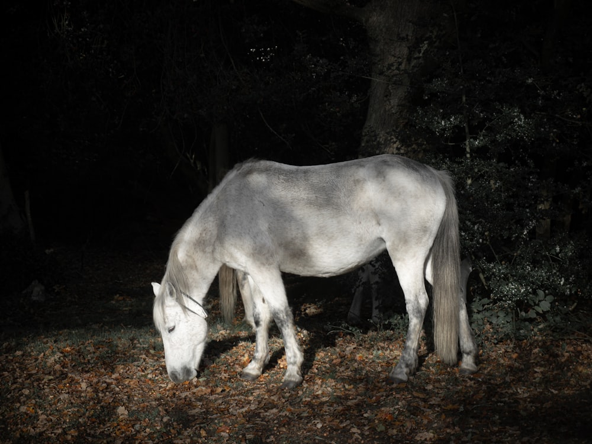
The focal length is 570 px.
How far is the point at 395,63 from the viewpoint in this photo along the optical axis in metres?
8.35

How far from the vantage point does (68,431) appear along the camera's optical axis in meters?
5.08

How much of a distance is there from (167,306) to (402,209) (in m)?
2.63

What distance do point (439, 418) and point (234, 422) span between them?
1802mm

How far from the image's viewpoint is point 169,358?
5980mm

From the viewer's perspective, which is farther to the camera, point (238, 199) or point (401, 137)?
point (401, 137)

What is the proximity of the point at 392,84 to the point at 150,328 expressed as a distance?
16.7ft

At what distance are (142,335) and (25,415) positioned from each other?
2595 mm

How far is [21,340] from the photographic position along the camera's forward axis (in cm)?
786

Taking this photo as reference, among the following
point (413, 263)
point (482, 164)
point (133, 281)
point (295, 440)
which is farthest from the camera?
point (133, 281)

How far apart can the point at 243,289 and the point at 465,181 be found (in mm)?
3073

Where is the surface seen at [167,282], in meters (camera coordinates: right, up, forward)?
(-1.34, -0.63, 5.98)

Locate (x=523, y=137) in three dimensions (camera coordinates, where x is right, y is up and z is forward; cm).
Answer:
(271, 101, 684)

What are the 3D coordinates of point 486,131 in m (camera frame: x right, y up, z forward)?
(2.35, 1.11, 7.07)

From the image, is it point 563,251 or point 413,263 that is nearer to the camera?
point 413,263

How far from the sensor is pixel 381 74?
8.37m

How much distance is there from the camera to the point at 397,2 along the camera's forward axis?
8.47 meters

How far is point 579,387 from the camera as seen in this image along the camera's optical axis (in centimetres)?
543

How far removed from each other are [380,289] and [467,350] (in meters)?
2.28

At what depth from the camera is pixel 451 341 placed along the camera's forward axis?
5.93 meters

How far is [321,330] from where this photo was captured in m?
8.19

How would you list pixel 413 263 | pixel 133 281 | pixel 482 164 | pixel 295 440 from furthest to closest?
pixel 133 281, pixel 482 164, pixel 413 263, pixel 295 440
